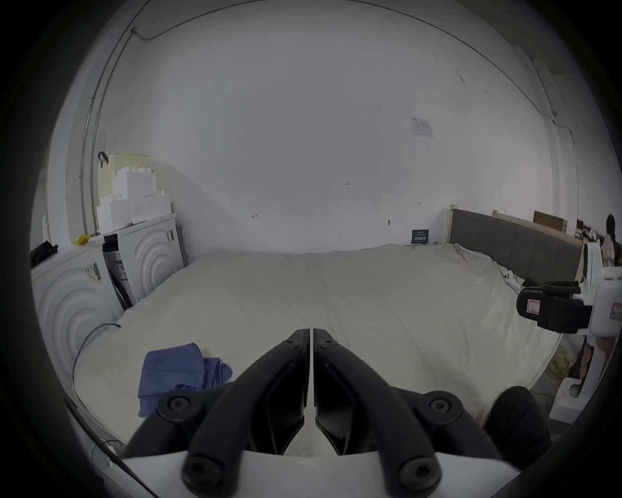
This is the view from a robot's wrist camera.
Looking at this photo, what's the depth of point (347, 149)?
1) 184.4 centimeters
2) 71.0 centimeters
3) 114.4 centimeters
3) 114.4 centimeters

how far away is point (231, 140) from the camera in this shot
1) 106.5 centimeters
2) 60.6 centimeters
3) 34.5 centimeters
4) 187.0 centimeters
1) 106.5 centimeters

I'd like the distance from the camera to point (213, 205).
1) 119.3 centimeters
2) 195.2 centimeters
1) 119.3 centimeters

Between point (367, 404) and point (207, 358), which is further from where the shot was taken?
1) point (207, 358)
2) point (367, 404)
1) point (207, 358)

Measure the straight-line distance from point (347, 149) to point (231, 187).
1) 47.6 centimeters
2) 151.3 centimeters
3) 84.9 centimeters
3) 84.9 centimeters

